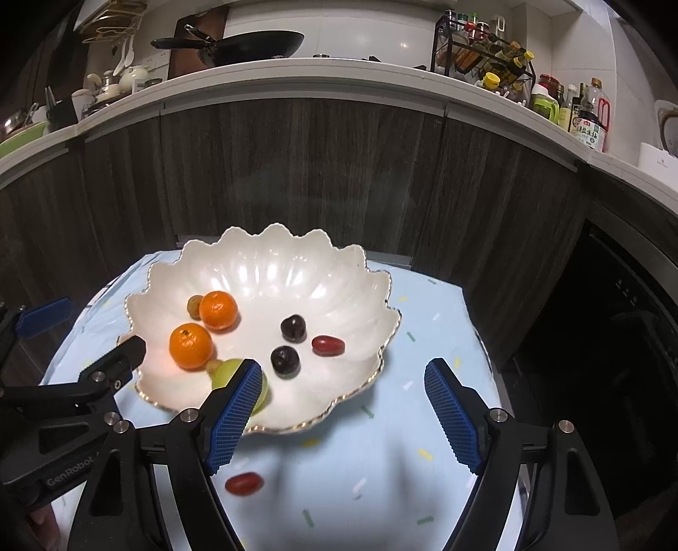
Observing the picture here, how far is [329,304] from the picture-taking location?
1.046 ft

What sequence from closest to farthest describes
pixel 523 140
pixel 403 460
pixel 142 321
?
1. pixel 403 460
2. pixel 142 321
3. pixel 523 140

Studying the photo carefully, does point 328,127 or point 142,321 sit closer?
point 142,321

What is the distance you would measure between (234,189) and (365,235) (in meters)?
0.295

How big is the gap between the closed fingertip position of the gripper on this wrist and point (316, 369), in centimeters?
13.1

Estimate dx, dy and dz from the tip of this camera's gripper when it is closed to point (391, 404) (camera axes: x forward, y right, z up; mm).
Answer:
(99, 45, -70)

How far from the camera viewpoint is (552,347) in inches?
19.66

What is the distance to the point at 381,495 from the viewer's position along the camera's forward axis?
0.158 meters

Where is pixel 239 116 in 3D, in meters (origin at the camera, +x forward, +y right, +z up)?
(0.390, -0.198, 0.336)

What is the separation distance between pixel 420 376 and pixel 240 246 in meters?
0.279

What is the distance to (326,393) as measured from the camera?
21.6cm

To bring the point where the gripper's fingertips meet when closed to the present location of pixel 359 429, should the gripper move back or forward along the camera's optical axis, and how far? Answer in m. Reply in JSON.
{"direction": "forward", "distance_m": 0.078}

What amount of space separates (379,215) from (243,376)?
18.26 inches

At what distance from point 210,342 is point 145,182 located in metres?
0.531

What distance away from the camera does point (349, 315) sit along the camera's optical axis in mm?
296

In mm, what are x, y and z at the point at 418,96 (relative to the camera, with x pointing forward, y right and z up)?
(354, 134, 345)

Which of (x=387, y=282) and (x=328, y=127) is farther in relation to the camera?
(x=328, y=127)

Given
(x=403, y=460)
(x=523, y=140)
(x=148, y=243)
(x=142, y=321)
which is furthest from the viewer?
(x=148, y=243)

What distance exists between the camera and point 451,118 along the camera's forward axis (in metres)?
0.368

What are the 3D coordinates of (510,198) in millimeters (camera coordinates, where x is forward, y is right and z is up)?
(445, 353, 198)

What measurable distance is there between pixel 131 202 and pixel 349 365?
27.17 inches

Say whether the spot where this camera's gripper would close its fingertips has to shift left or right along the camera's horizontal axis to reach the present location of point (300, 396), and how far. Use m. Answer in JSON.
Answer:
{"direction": "left", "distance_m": 0.040}

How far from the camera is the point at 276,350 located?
0.235 m

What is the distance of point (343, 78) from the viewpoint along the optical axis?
1.082 feet

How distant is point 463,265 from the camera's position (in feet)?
1.827

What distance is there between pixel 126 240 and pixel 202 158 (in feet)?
1.273

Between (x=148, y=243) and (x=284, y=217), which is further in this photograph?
(x=148, y=243)
